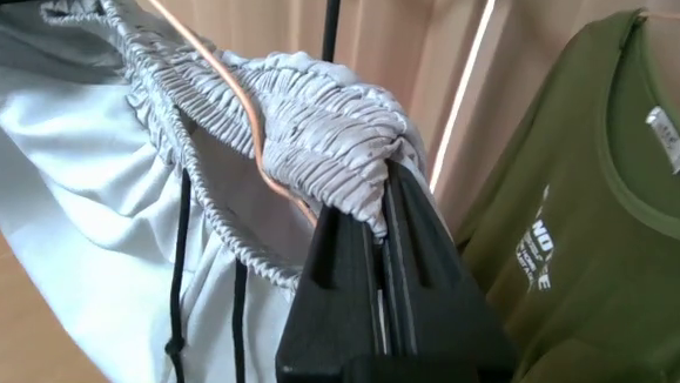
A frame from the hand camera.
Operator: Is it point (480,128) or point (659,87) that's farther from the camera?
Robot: Point (480,128).
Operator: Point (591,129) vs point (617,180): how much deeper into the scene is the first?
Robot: 58 mm.
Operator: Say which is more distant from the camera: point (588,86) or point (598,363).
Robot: Point (588,86).
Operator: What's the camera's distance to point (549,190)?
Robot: 439 mm.
